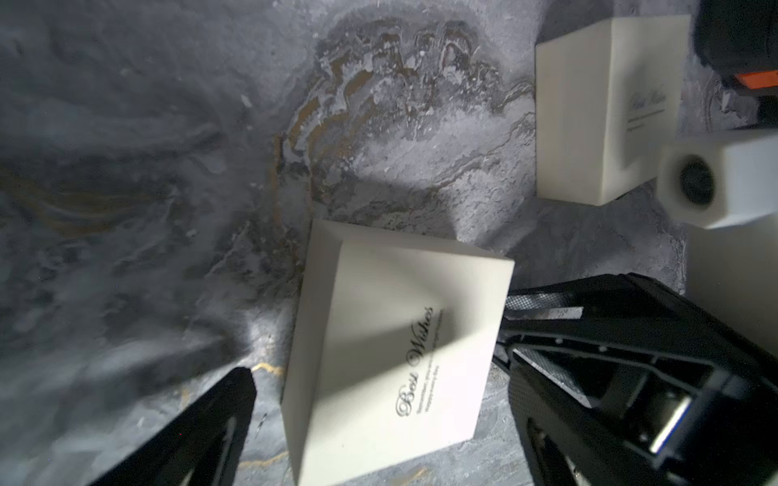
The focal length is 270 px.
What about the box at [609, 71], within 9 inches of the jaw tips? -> yes
